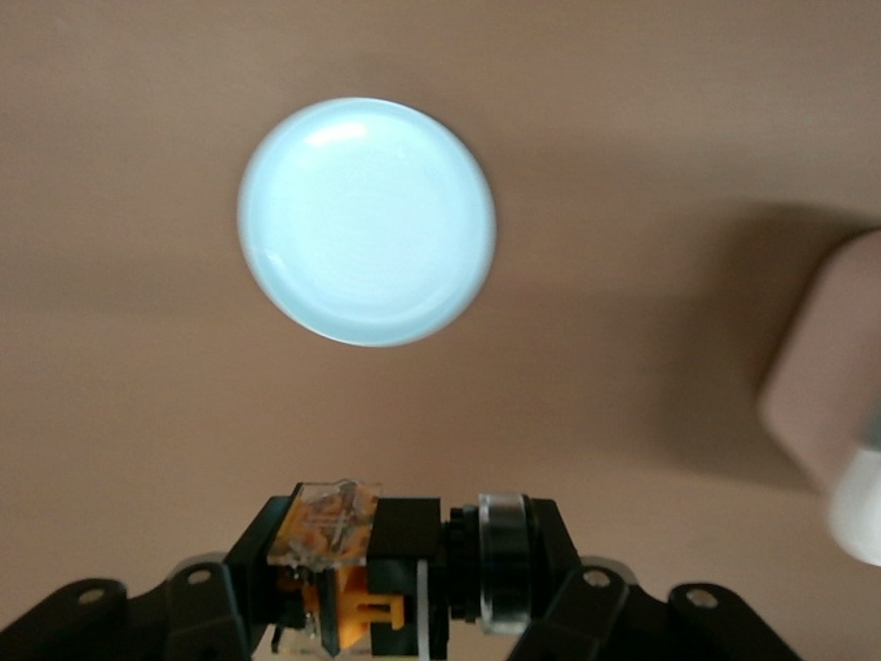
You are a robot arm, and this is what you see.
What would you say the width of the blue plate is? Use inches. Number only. 7.6
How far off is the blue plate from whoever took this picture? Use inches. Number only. 16.2
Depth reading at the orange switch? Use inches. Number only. 4.7
